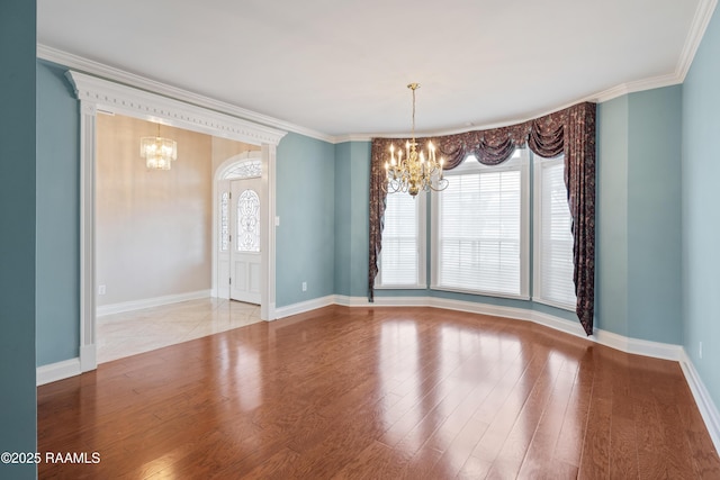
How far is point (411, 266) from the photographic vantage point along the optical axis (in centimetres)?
593

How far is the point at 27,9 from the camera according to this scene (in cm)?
109

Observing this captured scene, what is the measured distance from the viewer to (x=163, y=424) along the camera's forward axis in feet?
8.00

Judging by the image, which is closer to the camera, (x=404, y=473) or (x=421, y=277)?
(x=404, y=473)

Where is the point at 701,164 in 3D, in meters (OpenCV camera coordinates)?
(2.62, -0.58, 2.74)

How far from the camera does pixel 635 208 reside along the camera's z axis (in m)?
3.73

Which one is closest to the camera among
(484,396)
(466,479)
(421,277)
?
(466,479)

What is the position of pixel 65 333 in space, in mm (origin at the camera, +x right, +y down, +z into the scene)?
(-2630, 835, 3201)

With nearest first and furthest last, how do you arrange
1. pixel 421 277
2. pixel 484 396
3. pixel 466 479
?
pixel 466 479 < pixel 484 396 < pixel 421 277

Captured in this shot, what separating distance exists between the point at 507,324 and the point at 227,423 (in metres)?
3.80

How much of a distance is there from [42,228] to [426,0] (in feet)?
11.6

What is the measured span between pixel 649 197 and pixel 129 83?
211 inches

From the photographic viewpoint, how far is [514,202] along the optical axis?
5160 mm

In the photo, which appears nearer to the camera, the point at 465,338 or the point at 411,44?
the point at 411,44

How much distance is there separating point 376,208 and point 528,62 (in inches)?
120

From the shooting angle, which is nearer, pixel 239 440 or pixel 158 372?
pixel 239 440

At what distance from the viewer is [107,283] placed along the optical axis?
17.9 feet

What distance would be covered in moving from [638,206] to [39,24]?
5.50 m

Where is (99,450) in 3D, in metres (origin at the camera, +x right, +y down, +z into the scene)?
(-1.56, 1.26, 2.15)

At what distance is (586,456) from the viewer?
2105 millimetres

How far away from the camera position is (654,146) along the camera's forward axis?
3629 mm

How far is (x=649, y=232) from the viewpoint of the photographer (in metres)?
3.66

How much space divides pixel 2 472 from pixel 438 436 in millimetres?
2067
